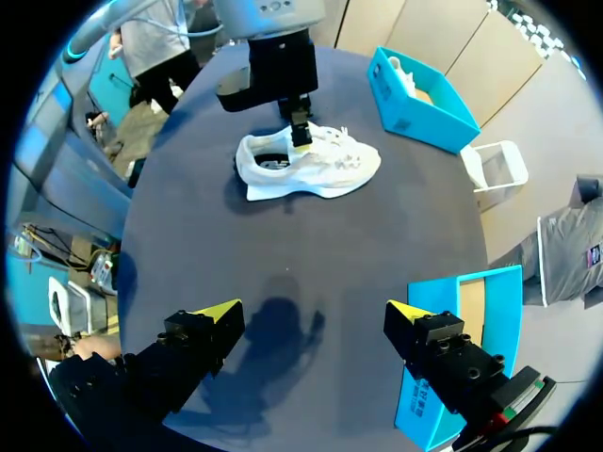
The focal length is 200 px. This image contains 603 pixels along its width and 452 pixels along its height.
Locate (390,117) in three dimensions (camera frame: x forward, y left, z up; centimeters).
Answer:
(44.4, -20.4, 30.9)

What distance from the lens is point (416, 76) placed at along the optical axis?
1.802 feet

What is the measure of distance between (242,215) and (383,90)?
534mm

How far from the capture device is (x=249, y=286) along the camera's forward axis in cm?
32.6

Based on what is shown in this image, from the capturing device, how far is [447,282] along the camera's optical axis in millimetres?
259

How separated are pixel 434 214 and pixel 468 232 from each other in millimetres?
144

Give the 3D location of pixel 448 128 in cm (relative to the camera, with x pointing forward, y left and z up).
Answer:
(41.8, -38.6, 29.8)

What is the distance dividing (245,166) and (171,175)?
0.231m

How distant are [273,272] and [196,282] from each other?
5.89 inches

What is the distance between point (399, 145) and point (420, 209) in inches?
7.54

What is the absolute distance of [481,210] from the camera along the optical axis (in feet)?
4.083

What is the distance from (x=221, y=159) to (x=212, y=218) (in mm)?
140

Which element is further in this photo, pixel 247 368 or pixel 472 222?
pixel 472 222

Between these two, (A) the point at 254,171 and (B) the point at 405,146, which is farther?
(B) the point at 405,146

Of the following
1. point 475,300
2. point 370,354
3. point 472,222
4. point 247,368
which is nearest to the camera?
point 247,368

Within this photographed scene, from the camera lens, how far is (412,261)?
15.18 inches

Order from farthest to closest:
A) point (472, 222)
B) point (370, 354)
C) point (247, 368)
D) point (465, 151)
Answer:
1. point (465, 151)
2. point (472, 222)
3. point (370, 354)
4. point (247, 368)

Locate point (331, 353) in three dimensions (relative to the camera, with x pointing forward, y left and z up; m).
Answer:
(0.313, -0.030, -0.223)

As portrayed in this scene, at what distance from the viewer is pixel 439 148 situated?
20.07 inches

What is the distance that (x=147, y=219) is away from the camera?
321mm

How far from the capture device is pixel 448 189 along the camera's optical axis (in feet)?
1.522

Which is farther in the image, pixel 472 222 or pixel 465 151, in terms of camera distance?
pixel 465 151

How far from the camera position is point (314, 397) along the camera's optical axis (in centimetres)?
28.1
